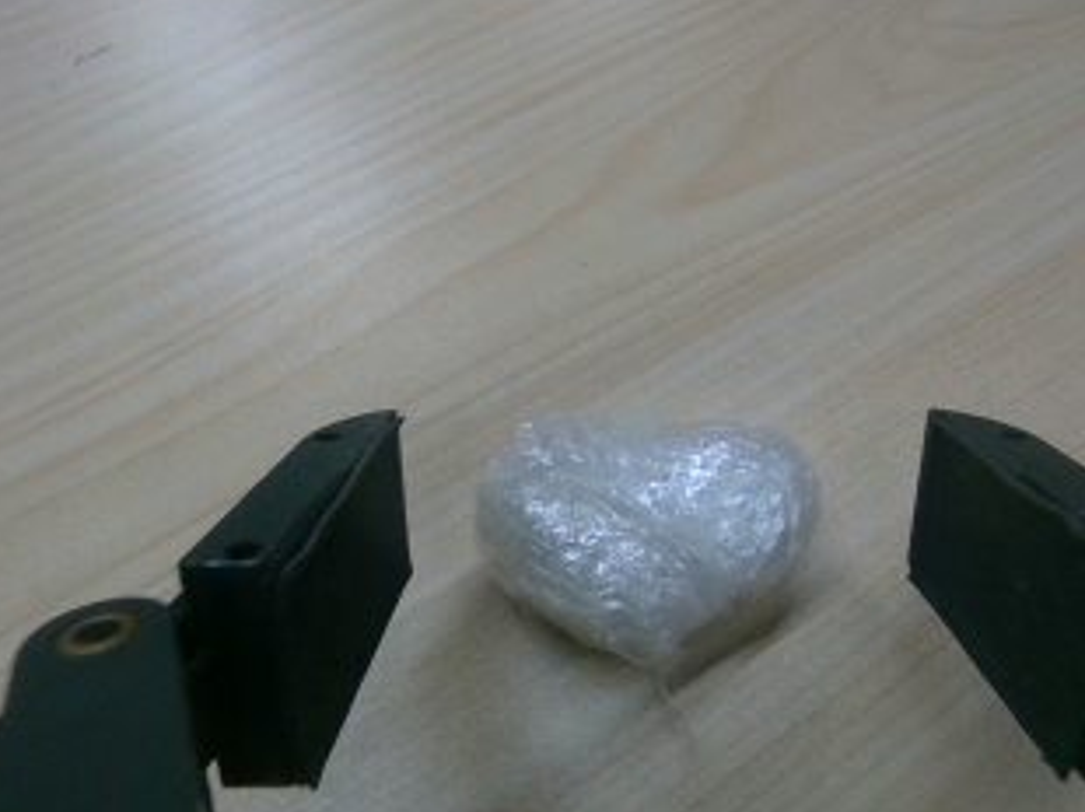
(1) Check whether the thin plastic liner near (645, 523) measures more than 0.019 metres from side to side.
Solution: Yes
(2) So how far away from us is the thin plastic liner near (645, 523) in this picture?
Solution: 4.0 inches
